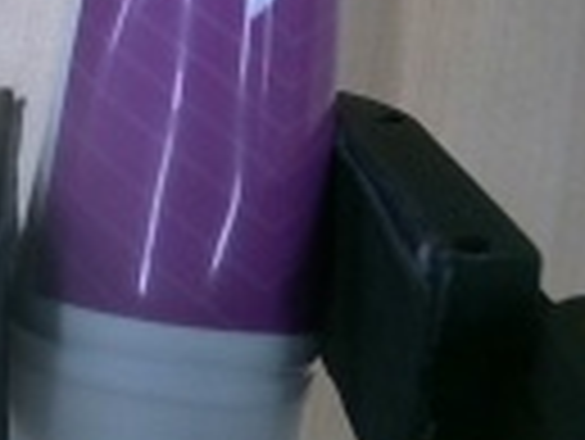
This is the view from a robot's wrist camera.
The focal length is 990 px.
- Find the depth of the spot at pixel (219, 43). Roughly is fine.
- 83 millimeters
- depth of the spot at pixel (238, 15)
Roughly is fine.
- 83 millimeters
- Which sits in front relative to the camera, the spot at pixel (510, 6) or the spot at pixel (156, 215)?
- The spot at pixel (156, 215)
- how far away is the spot at pixel (192, 365) from the spot at pixel (510, 6)
Roughly is fine.
- 95 millimeters
- Find the depth of the spot at pixel (115, 242). Roughly is fine.
- 84 millimeters
